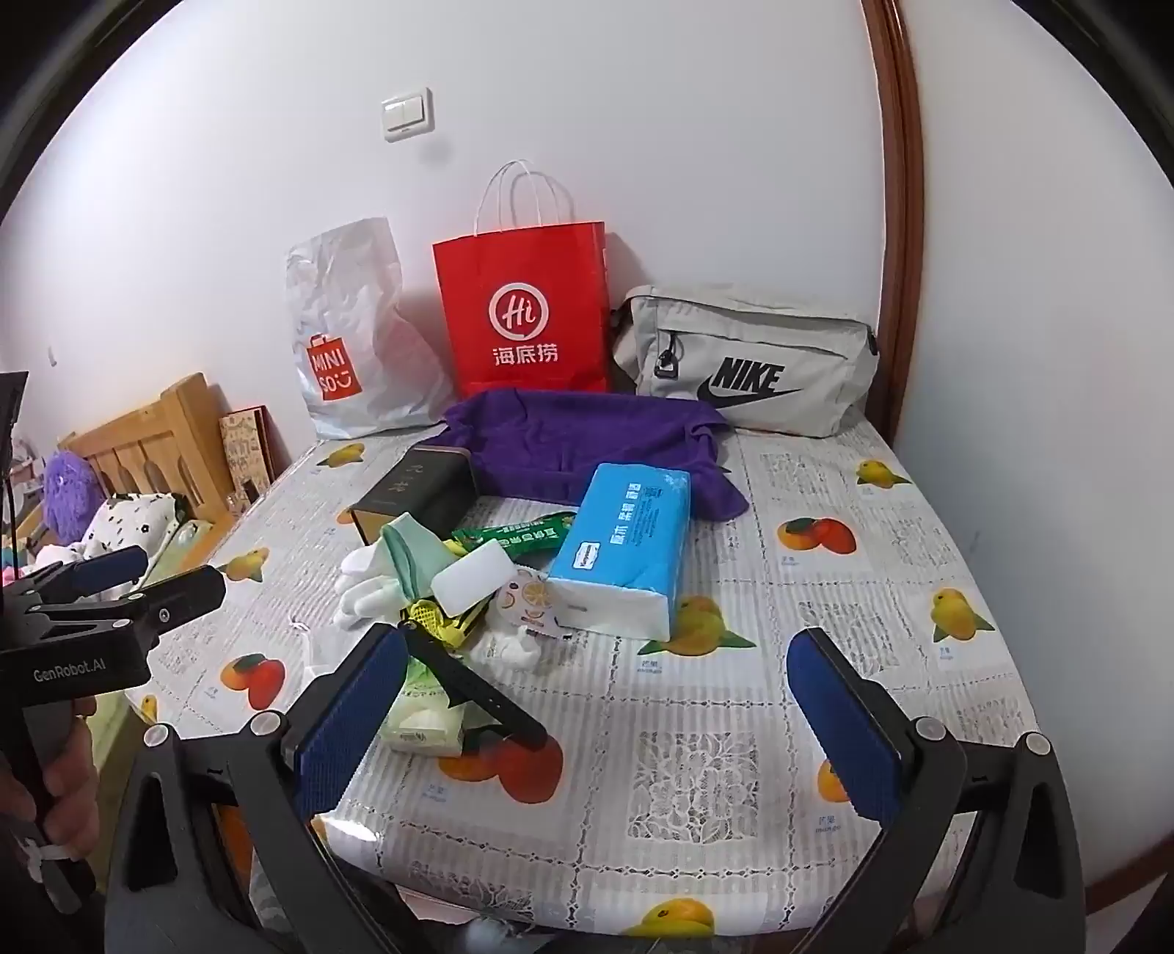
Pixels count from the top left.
Question: Which would take more copies to span the length of a table: the blue tissue pack or the grey Nike bag at [776, 365]?
Answer: the blue tissue pack

Question: Held up at the same distance, which would hide a smaller area of the wall behind it, the blue tissue pack or the grey Nike bag at [776, 365]?
Answer: the blue tissue pack

